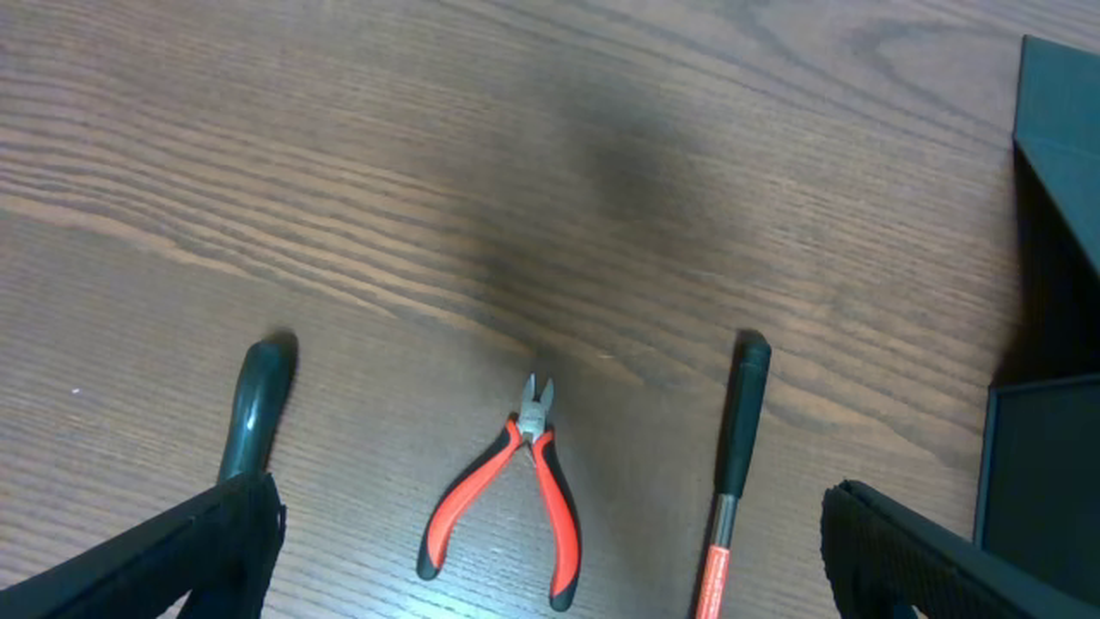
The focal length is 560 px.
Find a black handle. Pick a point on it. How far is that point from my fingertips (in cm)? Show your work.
Where the fingertips would meet: pixel (548, 507), depth ≈ 9.5 cm
Black handle: pixel (268, 367), depth ≈ 26.8 cm
Ahead = object depth - fingertip depth = 26.8 - 9.5 = 17.3 cm
Right of the fingertips ≈ -13.7 cm
Down from the fingertips ≈ -0.6 cm
Straight-line distance = √(ahead² + right² + down²) = √(17.3² + (-13.7)² + (-0.6)²) = 22.1 cm
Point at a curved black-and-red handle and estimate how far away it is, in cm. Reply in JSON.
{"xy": [475, 478], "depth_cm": 26.9}
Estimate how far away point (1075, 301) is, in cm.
32.1
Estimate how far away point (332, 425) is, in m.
0.280
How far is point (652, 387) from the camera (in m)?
0.294
